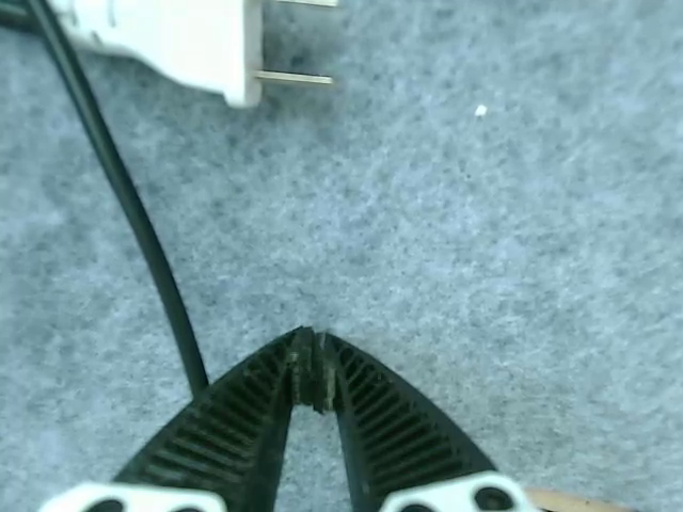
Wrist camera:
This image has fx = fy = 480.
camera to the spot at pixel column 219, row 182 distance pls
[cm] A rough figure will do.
11
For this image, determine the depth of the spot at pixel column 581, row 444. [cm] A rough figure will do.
13
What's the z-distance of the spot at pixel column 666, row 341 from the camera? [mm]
117
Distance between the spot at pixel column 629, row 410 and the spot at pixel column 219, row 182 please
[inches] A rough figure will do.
5
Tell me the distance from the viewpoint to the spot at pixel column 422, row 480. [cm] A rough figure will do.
8
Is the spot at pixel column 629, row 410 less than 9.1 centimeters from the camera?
No.
